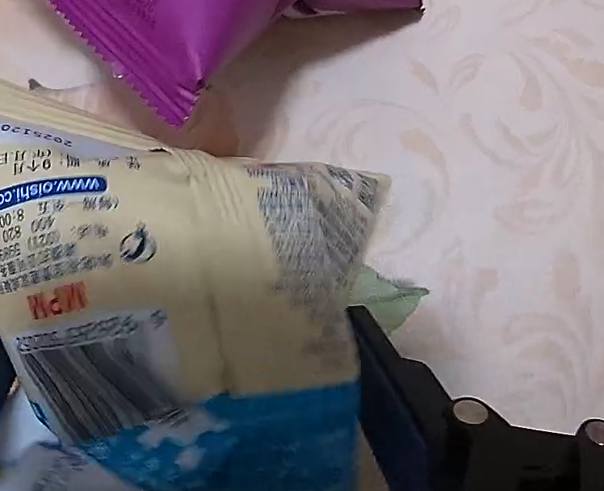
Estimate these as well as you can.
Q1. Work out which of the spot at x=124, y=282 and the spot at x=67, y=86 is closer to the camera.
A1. the spot at x=124, y=282

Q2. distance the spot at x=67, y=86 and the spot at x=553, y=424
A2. 20 centimeters

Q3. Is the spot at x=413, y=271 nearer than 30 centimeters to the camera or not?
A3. yep

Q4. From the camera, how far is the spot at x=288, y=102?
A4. 16 centimeters

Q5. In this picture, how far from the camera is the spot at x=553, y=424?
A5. 14 centimeters

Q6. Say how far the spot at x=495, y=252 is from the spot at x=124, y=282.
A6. 12 centimeters

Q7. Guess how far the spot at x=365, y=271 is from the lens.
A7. 15 centimeters

